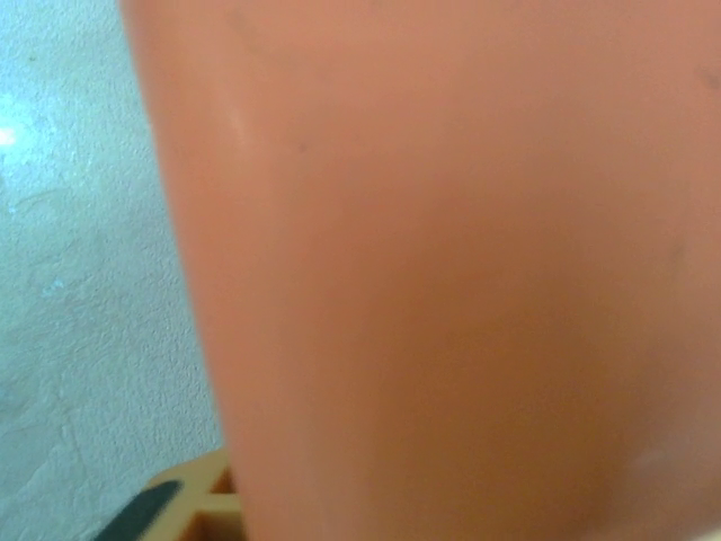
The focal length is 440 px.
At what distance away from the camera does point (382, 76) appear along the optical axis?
0.368ft

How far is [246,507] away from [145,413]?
5.4 cm

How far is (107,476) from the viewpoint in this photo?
9.9 cm

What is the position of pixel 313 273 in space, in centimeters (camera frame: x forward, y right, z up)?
(9.5, -0.9, -0.1)

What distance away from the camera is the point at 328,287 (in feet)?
0.306

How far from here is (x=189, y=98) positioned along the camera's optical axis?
0.374 ft

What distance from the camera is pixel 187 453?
9.9 centimetres

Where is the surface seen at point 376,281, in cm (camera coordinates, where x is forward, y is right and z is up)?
(9.3, 0.4, -0.3)

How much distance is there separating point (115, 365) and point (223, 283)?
0.106 ft

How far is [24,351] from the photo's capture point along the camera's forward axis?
0.105 metres

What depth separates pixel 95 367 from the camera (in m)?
0.104

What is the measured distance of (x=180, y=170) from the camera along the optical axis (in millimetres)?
112

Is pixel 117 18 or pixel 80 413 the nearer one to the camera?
pixel 80 413

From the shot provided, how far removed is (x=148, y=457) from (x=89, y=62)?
10.5 cm

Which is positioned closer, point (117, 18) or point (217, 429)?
point (217, 429)

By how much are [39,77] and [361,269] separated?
4.15 inches
